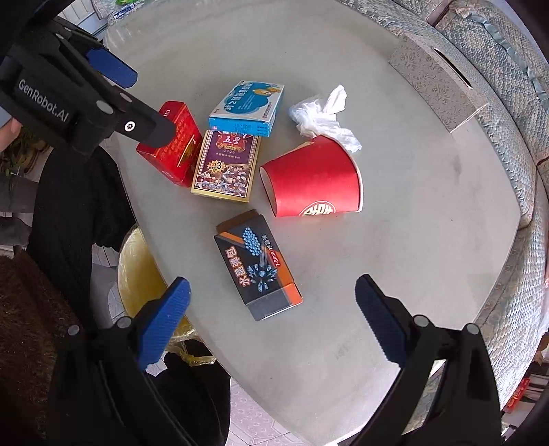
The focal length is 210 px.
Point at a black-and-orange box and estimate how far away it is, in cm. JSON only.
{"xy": [258, 265], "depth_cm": 18.7}
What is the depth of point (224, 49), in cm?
27.4
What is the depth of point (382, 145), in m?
0.244
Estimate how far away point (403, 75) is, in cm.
27.6
